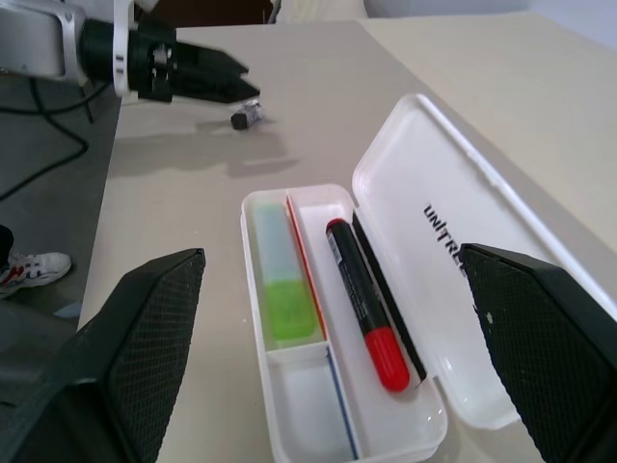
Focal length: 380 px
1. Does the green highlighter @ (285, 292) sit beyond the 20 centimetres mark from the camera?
Yes.
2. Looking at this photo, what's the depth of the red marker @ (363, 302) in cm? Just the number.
23.2
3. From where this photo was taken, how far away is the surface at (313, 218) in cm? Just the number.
31.1
